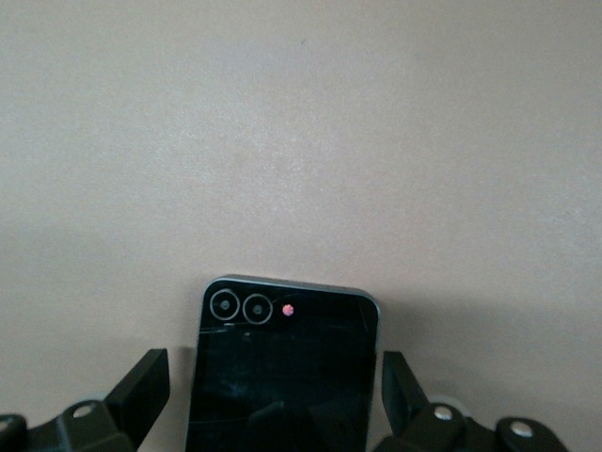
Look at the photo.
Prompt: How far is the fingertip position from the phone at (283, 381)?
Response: 19 millimeters

